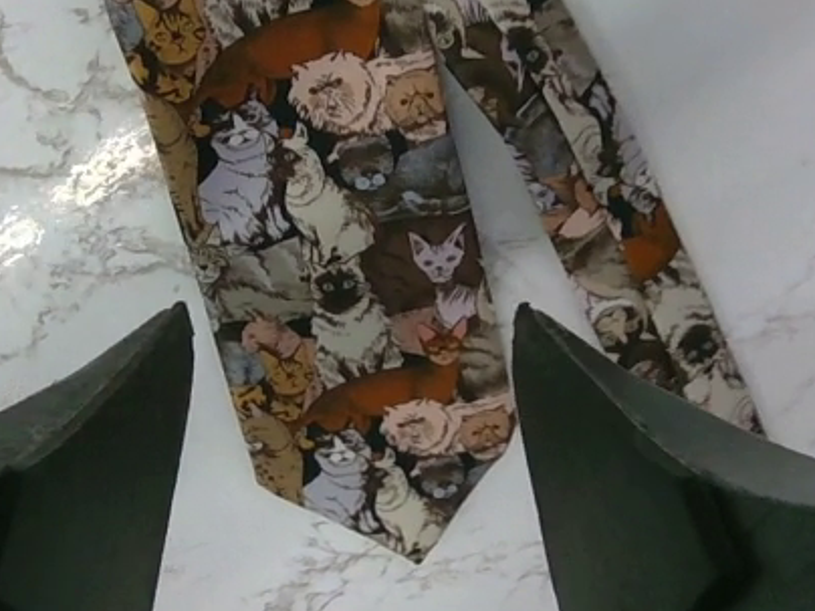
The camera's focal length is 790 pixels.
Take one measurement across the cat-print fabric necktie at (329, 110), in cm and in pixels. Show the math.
Physical span ≈ 10.4 cm
Endpoints: (165, 173), (569, 20)
Span in the image = √((569 - 165)² + (173 - 20)²) = 432 px
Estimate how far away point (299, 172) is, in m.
0.20
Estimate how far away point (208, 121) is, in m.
0.18
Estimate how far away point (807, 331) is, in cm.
23.9
